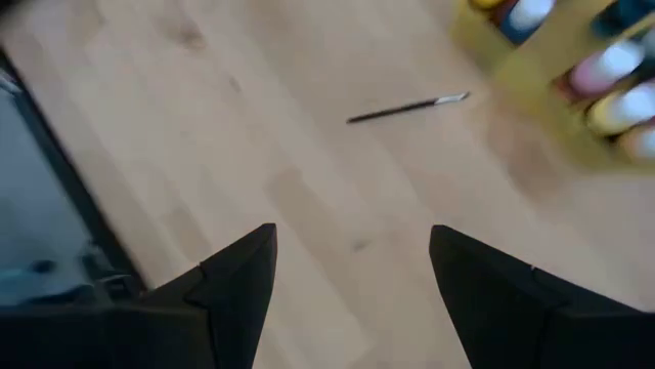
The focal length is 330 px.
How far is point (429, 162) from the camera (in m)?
0.382
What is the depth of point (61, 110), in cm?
44.1
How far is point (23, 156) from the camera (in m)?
0.440
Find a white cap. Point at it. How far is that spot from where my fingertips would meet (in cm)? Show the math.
Where the fingertips would meet: at (358, 239), depth ≈ 10.9 cm
White cap: at (619, 60), depth ≈ 27.2 cm
Forward = object depth - fingertip depth = 27.2 - 10.9 = 16.3 cm
Right of the fingertips ≈ 23.2 cm
Down from the fingertips ≈ -11.8 cm
Straight-line distance = sqrt(forward^2 + right^2 + down^2) = sqrt(16.3^2 + 23.2^2 + (-11.8)^2) = 30.7 cm
